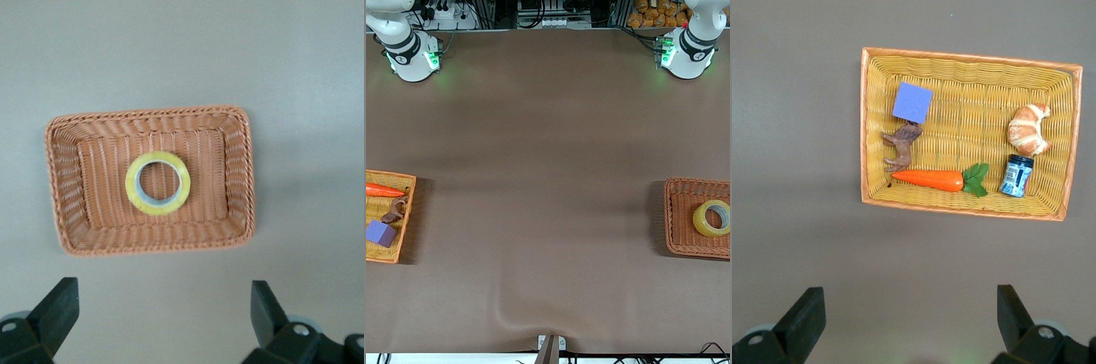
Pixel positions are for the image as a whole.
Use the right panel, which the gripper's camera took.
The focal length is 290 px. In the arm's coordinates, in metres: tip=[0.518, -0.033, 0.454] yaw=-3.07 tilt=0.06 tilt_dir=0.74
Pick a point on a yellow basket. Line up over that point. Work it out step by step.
Yellow basket: at (877, 130)
Going straight down, the gripper lands at: (934, 180)
Error right in the picture ≈ -0.110 m
Error up in the picture ≈ 0.099 m
Picture right, in the arm's axes = (cos(yaw), sin(yaw)) = (cos(-3.07), sin(-3.07)) = (-0.997, -0.072)
Picture up, in the arm's axes = (-sin(yaw), cos(yaw)) = (0.072, -0.997)
Move = error right × picture right + error up × picture up = -0.110 × (-0.997, -0.072) + 0.099 × (0.072, -0.997) = (0.117, -0.091) m
New position = tip + move = (0.518, -0.033) + (0.117, -0.091) = (0.635, -0.124) m
Distance to move = √(0.117² + (-0.091)²) = 0.148 m
Lined up before moving (within 0.02 m)? 0.148 ≥ 0.02, so no
